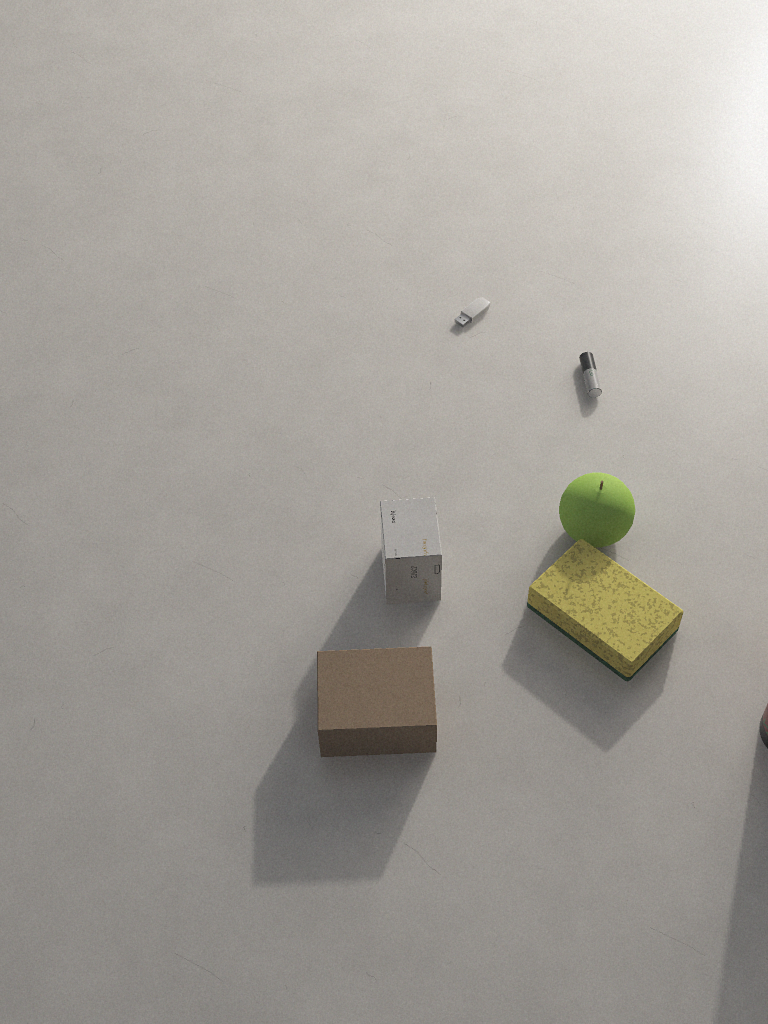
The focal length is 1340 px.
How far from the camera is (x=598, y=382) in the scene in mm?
1328

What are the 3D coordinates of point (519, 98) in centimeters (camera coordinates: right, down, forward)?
(16.4, -50.1, 162.4)

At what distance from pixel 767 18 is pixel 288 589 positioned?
3.415ft

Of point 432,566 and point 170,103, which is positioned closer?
point 432,566

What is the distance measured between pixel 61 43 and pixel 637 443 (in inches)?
36.98

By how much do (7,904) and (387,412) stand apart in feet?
1.89

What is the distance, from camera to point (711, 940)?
3.305 ft

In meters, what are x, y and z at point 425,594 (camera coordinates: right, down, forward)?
(0.037, 0.073, 1.183)

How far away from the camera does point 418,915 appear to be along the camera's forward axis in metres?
1.02

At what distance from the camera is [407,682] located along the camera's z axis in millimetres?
1090

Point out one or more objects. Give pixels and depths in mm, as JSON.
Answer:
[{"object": "box", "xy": [376, 701], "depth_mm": 1080}, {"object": "sponge", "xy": [604, 609], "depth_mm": 1148}]

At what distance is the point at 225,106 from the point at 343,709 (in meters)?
0.87

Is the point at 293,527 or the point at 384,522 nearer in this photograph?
the point at 384,522

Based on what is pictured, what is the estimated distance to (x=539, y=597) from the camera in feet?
3.80

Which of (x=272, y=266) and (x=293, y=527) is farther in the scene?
(x=272, y=266)

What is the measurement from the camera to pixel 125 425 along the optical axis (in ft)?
4.34

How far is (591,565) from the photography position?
1.18 metres

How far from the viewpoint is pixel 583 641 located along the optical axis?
3.775 feet
